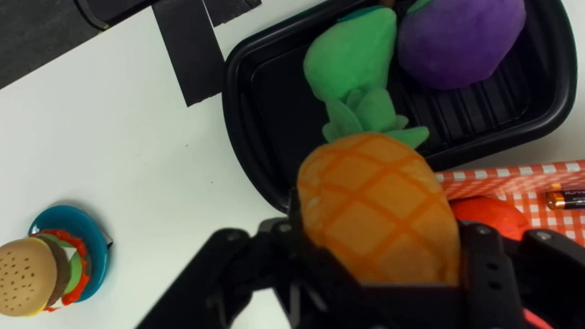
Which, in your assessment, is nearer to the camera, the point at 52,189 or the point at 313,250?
the point at 313,250

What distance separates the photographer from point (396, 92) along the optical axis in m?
0.280

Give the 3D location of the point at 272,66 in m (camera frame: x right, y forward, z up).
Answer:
(-0.019, 0.301, 0.089)

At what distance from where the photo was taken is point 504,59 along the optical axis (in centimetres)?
26.1

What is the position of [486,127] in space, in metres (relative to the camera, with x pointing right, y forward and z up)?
(0.154, 0.268, 0.030)

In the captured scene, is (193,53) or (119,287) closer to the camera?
(193,53)

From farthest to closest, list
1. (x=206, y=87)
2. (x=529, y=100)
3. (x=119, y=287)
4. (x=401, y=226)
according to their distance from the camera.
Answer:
(x=119, y=287) > (x=206, y=87) > (x=529, y=100) > (x=401, y=226)

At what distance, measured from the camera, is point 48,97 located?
35.5cm

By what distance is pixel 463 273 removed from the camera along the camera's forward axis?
0.094m

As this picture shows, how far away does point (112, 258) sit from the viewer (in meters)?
0.344

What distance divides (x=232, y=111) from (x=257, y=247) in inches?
7.13

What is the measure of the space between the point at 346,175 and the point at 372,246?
3.2 cm

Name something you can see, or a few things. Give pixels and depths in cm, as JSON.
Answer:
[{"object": "green pear", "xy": [351, 55], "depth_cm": 22.8}, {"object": "purple fruit", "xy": [461, 41], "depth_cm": 21.0}]

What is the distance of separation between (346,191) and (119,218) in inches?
11.45

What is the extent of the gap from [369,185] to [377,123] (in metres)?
0.075

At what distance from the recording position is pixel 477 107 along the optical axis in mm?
269

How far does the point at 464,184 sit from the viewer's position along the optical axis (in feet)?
0.618

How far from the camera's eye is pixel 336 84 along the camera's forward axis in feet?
0.749
